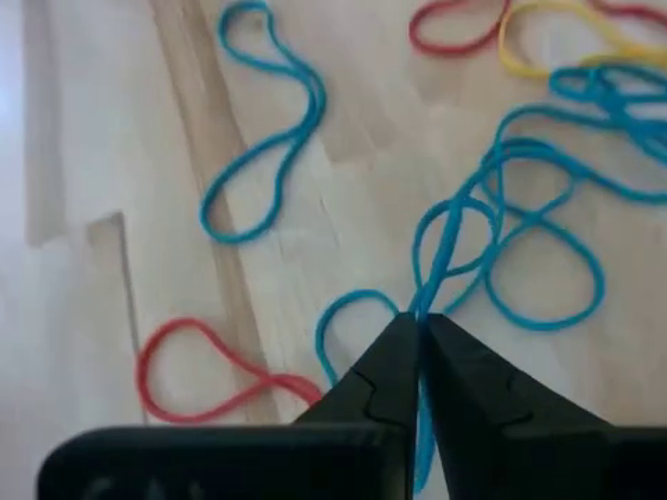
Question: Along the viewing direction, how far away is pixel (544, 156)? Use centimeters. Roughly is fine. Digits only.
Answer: 15

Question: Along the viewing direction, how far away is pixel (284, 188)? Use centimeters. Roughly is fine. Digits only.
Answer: 18

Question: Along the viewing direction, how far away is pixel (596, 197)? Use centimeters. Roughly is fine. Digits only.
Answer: 14

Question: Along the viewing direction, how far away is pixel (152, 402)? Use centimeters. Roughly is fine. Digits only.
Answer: 16

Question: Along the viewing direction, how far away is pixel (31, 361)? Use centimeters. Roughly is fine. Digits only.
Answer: 18

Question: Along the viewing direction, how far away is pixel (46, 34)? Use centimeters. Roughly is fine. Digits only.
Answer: 26

